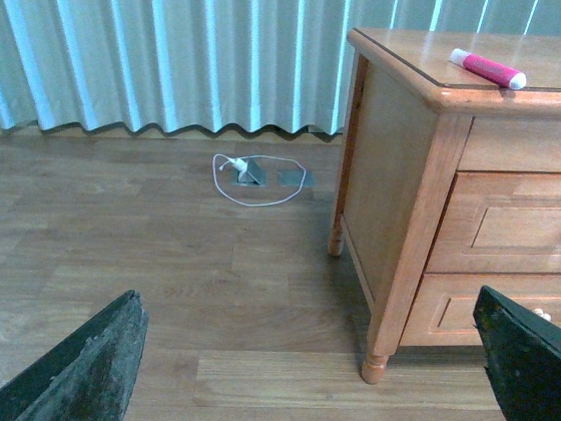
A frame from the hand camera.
> Which is nearer to the camera, would you say: the spot at x=214, y=136 or the spot at x=482, y=10?
the spot at x=482, y=10
> Range to the spot at x=222, y=116 in centimeters? Roughly is fine. Write numbers in words.
one hundred fifty-eight centimetres
> Who's closer to the camera, the spot at x=163, y=121 or the spot at x=114, y=238?
the spot at x=114, y=238
> What's the z-distance of the spot at x=44, y=99 from the camera in centimeters? Roughly is fine. Write numbers in words.
one hundred forty-eight centimetres
